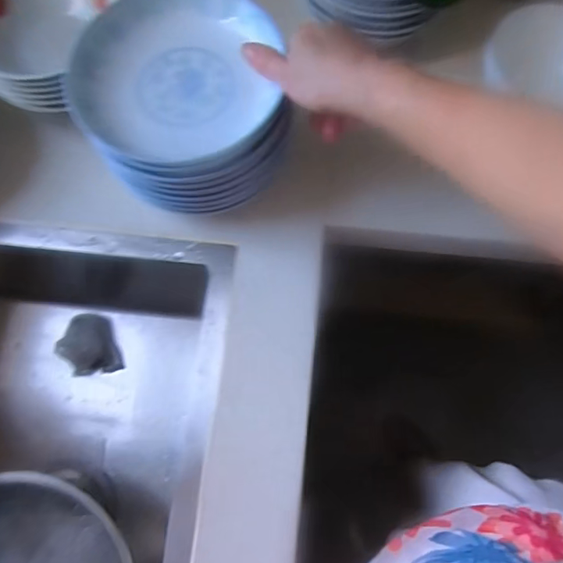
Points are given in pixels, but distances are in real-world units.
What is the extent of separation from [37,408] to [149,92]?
0.438 metres

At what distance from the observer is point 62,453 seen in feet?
1.915

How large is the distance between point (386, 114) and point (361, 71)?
3.2 cm

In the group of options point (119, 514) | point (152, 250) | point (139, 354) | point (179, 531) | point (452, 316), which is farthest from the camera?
point (452, 316)

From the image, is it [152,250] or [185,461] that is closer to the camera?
[185,461]

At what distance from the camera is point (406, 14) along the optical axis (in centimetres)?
46.6

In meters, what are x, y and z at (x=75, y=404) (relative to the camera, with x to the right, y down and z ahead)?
(-0.270, 0.161, 0.605)

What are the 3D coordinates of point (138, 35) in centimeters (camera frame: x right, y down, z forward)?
(-12.3, -21.3, 40.7)

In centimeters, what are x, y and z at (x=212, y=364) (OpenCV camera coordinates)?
(-6.3, 7.7, 42.4)

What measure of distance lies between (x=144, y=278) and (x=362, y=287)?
49.3 centimetres

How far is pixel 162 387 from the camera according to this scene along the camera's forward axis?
0.593m

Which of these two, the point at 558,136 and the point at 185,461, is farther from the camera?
the point at 185,461

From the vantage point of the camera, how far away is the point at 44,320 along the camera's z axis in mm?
632

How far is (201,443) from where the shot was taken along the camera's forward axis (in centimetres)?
40.8

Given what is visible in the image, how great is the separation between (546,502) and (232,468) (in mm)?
268

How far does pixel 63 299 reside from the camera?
0.646 m

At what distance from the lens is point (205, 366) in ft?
1.389

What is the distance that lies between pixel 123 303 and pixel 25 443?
0.213 meters

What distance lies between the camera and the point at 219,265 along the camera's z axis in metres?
0.451

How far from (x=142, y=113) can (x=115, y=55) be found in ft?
0.194

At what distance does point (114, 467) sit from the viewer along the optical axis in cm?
57.2

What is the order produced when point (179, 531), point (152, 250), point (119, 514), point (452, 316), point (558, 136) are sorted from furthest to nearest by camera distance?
point (452, 316), point (119, 514), point (152, 250), point (179, 531), point (558, 136)

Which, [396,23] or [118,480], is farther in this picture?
[118,480]
